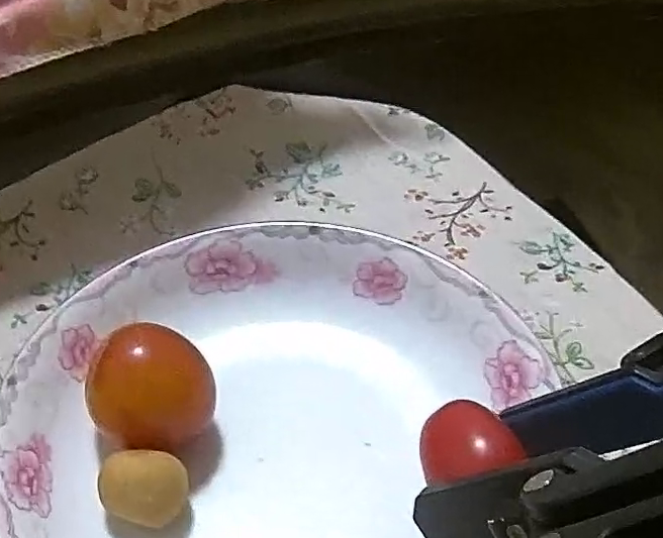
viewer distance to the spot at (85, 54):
33 centimetres
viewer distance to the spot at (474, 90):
46 centimetres
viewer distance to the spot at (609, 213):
74 centimetres
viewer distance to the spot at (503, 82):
48 centimetres
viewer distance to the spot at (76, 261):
33 centimetres
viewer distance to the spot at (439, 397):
26 centimetres
